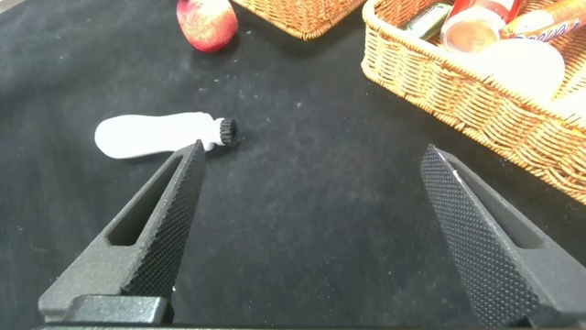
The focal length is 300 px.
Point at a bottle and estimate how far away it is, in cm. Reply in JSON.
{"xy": [133, 136], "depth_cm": 30.3}
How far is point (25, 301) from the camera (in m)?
0.266
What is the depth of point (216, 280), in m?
0.244
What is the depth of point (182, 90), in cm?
36.9
